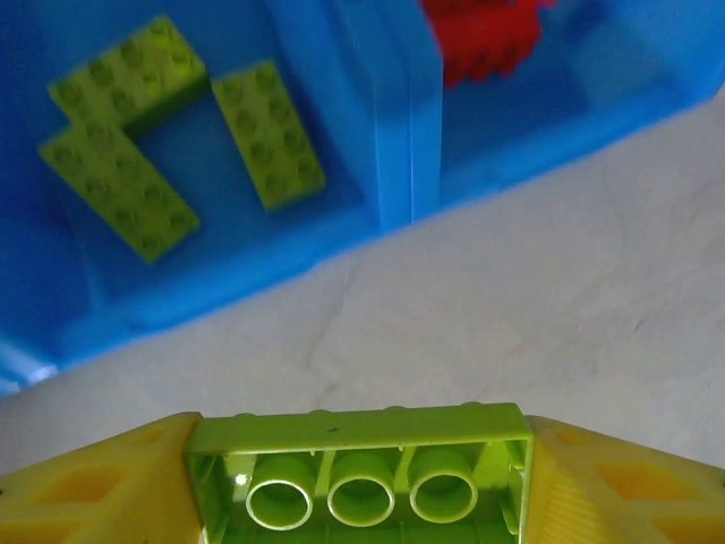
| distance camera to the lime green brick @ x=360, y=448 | 0.080 m |
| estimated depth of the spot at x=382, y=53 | 0.125 m |
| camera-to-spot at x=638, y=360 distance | 0.245 m |
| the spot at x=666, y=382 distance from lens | 0.246 m |
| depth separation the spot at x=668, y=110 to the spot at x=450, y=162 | 0.042 m |
